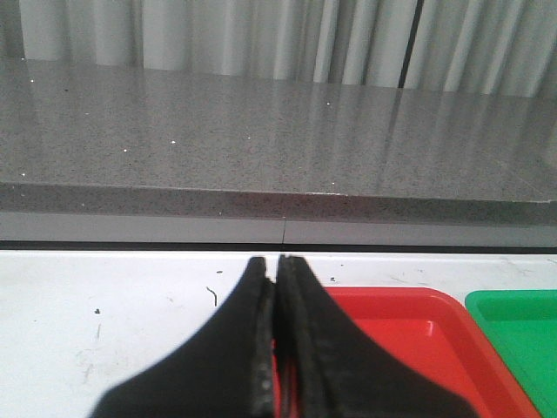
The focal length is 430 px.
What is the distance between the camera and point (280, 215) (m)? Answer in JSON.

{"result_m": 0.571}

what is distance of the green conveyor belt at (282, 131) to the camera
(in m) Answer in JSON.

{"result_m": null}

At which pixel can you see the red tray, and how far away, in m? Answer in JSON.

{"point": [418, 304], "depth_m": 0.495}

